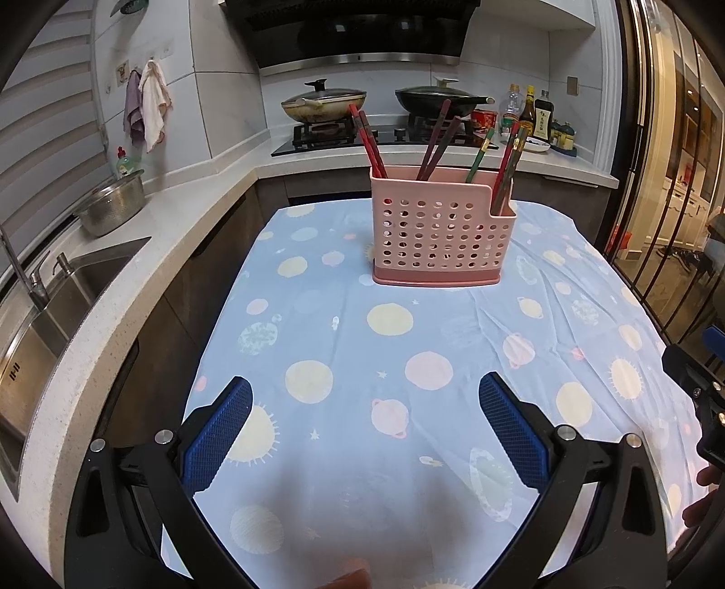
- front-most of the spot at pixel x=244, y=456, the light blue planet-print cloth @ x=362, y=344: The spot at pixel x=244, y=456
- camera-to-pink perforated utensil holder @ x=437, y=231 distance: 31.6 cm
- direct distance the light blue planet-print cloth @ x=362, y=344–the spot at pixel x=489, y=231: 20.5 cm
- the spot at pixel x=292, y=238 camera distance: 48.2 cm
- camera proximity the spot at pixel x=489, y=231 vs the spot at pixel x=166, y=94: The spot at pixel x=489, y=231
- est. distance the pink perforated utensil holder @ x=437, y=231 to the spot at pixel x=365, y=390: 19.6 cm
